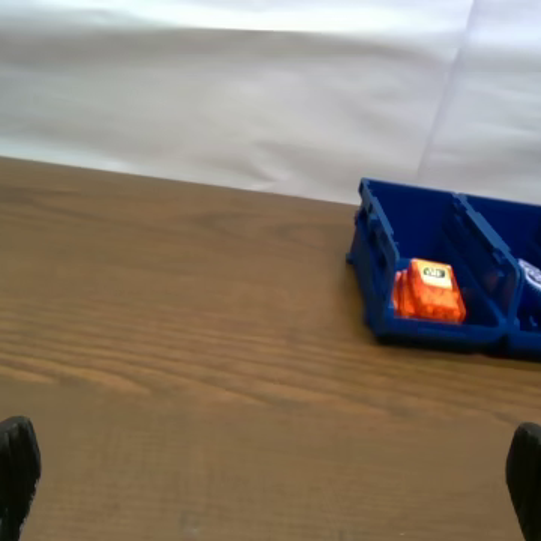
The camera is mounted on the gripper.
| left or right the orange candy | Right |
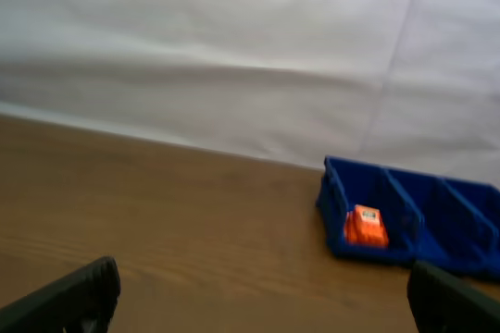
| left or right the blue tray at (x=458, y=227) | Right |
